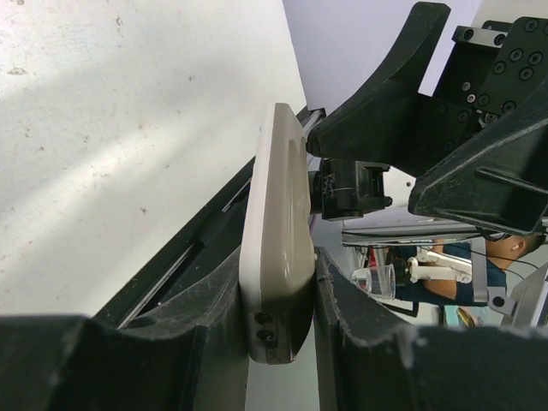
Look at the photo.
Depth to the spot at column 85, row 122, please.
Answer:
approx. 267 millimeters
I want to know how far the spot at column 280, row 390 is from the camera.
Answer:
approx. 510 millimeters
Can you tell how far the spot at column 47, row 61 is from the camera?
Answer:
approx. 245 millimeters
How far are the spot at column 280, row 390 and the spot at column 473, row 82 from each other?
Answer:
approx. 457 millimeters
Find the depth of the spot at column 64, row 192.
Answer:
approx. 249 millimeters
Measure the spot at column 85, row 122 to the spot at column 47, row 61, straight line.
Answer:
approx. 43 millimeters
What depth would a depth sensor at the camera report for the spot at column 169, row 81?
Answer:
approx. 352 millimeters
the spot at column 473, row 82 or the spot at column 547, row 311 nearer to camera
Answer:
the spot at column 473, row 82
